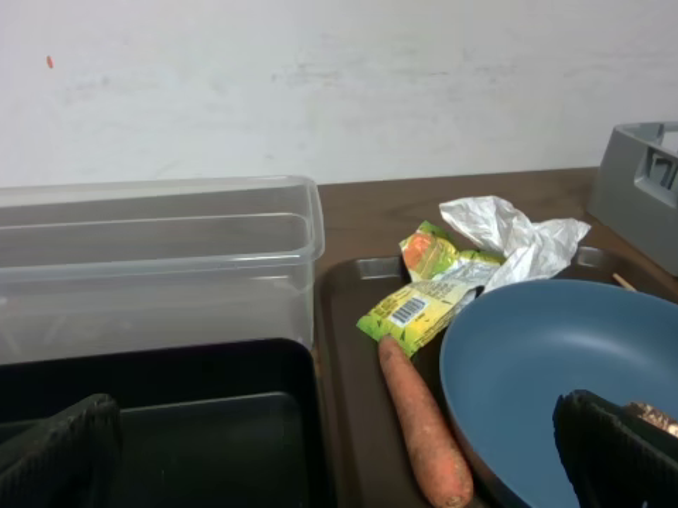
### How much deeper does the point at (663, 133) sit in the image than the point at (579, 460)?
42.9 centimetres

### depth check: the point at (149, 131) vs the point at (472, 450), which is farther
The point at (149, 131)

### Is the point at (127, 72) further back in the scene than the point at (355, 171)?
Nope

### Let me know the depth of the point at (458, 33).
55.1 centimetres

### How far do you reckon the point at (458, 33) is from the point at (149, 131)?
39.2 centimetres

